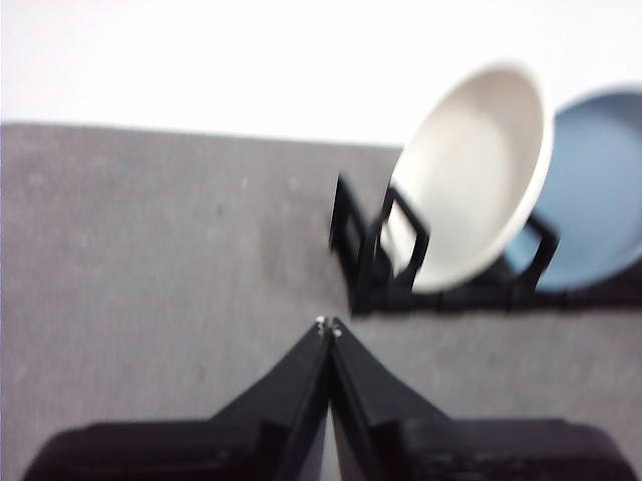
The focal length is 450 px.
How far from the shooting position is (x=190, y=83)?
717mm

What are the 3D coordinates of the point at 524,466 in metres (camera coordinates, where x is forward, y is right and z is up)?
(0.052, 0.022, -0.025)

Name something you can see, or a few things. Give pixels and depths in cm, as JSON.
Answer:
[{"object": "plate", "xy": [475, 171], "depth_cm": 41.4}]

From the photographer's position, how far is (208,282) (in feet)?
1.316

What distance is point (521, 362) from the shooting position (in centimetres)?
35.9

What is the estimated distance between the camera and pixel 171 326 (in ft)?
1.140

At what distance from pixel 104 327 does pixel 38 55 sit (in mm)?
532

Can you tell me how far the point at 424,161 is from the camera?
18.69 inches

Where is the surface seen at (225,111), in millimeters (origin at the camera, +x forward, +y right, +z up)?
(747, -169, 212)

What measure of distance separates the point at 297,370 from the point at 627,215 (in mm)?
393

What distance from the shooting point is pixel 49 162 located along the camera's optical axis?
22.99 inches

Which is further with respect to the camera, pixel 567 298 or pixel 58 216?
pixel 58 216

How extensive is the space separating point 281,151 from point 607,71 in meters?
0.597

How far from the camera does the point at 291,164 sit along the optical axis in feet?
2.236

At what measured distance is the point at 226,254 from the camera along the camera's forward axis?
1.460 feet

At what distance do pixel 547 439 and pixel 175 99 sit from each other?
2.510ft

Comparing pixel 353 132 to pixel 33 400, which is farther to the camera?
pixel 353 132

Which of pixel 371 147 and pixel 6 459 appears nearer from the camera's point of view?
pixel 6 459
